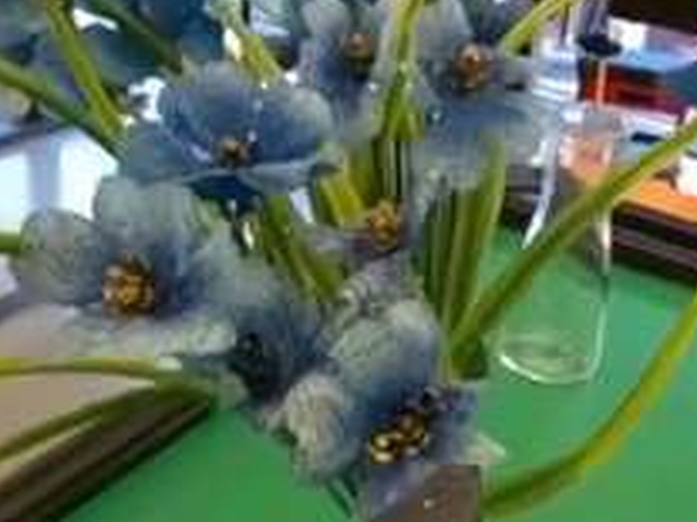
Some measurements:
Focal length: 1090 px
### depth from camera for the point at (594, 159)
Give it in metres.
Depth: 0.548 m.

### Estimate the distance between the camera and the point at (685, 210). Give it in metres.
Somewhere near 0.792 m.

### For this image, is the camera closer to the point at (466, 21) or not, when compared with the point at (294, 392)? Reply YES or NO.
NO

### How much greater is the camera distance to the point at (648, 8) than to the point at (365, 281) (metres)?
My estimate is 0.861 m.

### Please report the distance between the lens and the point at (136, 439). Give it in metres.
About 0.499 m.

